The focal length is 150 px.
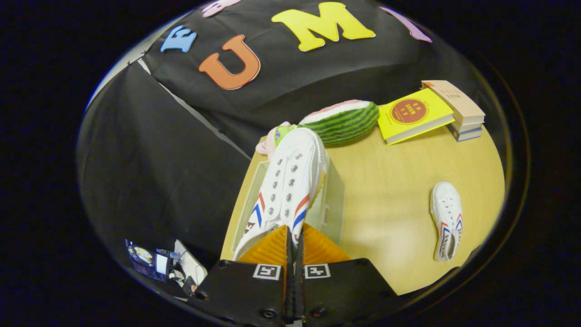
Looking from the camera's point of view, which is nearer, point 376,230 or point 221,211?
point 376,230

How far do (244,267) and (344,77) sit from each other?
0.702m

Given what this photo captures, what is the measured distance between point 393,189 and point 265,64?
0.709m

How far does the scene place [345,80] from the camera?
503mm

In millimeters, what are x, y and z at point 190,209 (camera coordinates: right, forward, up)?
(-652, 699, -318)

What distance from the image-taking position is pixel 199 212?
2.435ft

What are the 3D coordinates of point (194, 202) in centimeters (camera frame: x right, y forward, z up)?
(-62.5, 73.1, -27.0)

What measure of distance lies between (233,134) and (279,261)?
947 millimetres

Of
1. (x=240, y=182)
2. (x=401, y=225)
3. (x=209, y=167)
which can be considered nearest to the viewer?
(x=401, y=225)

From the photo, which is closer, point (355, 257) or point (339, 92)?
point (355, 257)

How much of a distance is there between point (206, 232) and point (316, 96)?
44.62 inches

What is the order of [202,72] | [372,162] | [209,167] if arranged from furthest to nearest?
[209,167], [202,72], [372,162]

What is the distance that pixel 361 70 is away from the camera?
1.441 feet

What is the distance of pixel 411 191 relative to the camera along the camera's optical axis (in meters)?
0.284

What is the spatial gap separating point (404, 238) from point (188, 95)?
1.177 metres

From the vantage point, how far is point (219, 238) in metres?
0.812

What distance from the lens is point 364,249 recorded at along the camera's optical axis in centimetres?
26.1

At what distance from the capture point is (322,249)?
0.302 feet

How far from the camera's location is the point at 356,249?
0.884 ft

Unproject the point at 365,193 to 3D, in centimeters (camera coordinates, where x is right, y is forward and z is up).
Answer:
(19.0, 35.5, -8.8)

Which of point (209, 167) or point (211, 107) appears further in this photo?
point (209, 167)

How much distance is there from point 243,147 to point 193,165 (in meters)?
0.387

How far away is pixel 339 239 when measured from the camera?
0.301 m
